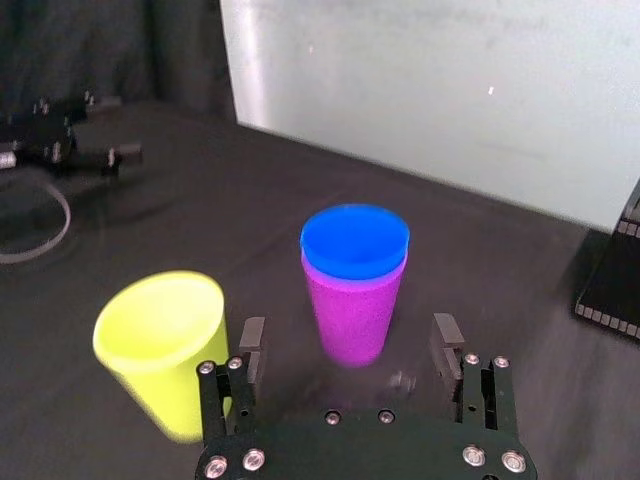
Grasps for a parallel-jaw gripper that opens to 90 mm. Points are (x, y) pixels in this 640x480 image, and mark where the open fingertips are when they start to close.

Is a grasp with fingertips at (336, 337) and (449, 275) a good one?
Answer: No

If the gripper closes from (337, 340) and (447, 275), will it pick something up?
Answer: No

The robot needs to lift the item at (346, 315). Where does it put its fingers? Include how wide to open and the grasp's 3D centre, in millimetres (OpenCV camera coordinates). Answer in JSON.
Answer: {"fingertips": [[287, 269], [420, 272]], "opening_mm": 83, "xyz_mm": [18, 15, 246]}

